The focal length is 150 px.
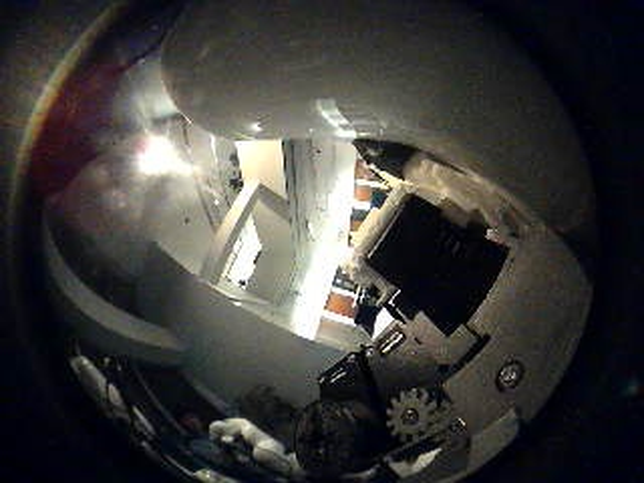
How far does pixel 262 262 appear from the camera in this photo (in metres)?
4.70

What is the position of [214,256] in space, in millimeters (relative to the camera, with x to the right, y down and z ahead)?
(-2383, 416, 3001)

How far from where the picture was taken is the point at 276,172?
3.58 m

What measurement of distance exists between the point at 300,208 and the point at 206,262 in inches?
117.87

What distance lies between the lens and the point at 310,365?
1.69 metres

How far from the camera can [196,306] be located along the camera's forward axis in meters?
2.28

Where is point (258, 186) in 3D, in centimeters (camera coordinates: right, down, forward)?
(-170.3, -144.1, 392.7)

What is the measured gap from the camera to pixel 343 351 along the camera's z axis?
5.726 feet

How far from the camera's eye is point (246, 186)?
3972 millimetres

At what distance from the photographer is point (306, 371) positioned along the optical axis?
5.406 feet

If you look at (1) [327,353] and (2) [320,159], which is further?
(2) [320,159]

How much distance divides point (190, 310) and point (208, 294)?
603 millimetres

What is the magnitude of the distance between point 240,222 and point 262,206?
837 mm

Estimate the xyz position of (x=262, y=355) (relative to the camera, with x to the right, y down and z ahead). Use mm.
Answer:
(-847, 1725, 1810)

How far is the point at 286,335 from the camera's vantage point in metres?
1.95

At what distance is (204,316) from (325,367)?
2.27 m

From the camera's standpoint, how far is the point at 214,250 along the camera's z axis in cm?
307.8

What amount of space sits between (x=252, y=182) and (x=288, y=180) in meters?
1.17

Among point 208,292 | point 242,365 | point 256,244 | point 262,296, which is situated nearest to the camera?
point 242,365

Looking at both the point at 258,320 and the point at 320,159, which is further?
the point at 320,159

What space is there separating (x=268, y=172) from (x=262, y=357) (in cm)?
395.6

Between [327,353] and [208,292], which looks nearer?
[327,353]

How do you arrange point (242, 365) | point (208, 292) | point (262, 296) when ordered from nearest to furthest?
1. point (242, 365)
2. point (208, 292)
3. point (262, 296)
